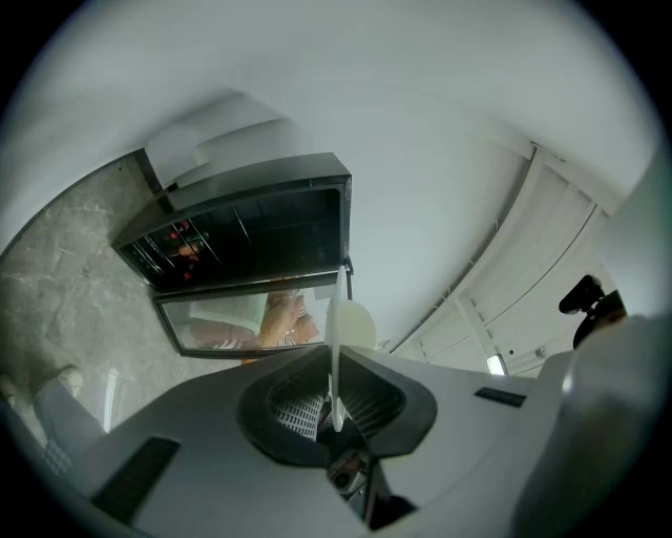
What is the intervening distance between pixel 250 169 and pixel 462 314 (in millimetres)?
2908

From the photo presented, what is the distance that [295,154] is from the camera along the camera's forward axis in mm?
702

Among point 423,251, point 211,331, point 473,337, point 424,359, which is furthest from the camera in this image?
point 424,359

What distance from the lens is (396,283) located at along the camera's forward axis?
5.828 ft

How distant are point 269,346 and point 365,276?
3.628ft

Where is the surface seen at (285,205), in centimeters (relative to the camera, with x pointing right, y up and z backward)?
(-24.5, 30.6, -70.1)

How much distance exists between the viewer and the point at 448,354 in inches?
92.90

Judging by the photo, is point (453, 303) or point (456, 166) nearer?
point (456, 166)

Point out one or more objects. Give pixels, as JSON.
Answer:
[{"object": "plate", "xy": [357, 327]}]

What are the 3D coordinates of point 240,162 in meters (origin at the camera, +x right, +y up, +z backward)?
(-0.499, 0.561, -0.659)

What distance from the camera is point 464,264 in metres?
1.774

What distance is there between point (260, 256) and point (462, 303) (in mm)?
2706

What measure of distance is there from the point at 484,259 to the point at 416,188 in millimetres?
1425

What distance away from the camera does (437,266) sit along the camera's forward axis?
5.535 ft

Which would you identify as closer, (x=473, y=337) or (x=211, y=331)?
(x=211, y=331)

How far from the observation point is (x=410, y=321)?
286.4cm

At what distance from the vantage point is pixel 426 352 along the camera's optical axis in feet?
9.856

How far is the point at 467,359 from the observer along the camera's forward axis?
1914 mm
